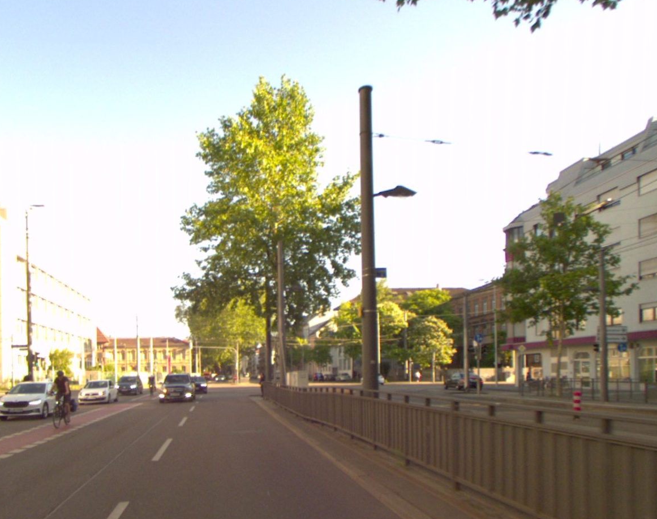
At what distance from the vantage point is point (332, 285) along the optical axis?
26698 mm

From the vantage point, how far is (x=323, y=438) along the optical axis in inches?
446

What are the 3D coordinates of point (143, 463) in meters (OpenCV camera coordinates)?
(-3.42, 3.68, 8.59)

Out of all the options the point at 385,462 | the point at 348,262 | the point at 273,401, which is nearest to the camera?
the point at 385,462

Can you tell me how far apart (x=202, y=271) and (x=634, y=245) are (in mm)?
29693

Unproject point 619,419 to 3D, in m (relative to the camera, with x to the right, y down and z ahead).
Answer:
(9.28, 5.44, 18.83)

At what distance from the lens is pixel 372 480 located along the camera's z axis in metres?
7.33

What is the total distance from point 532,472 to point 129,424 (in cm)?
1410

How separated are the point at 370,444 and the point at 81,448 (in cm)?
681

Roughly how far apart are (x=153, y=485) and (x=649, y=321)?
129 feet

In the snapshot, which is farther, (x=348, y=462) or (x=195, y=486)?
(x=348, y=462)

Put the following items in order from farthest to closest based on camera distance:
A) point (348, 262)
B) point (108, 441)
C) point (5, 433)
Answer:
point (348, 262), point (5, 433), point (108, 441)

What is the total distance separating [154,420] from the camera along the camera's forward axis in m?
16.4

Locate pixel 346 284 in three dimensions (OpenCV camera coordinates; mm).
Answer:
(619, 1319, 27892)

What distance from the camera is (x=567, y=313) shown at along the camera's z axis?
28188mm

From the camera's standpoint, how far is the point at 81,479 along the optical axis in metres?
7.13

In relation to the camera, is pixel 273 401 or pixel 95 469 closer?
pixel 95 469

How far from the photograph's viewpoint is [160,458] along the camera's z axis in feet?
29.8

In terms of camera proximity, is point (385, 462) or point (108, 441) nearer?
point (385, 462)

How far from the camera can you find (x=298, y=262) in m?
26.0

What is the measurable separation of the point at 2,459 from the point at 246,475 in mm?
5376

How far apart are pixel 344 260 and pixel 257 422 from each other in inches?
479

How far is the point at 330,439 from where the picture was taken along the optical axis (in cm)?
1125
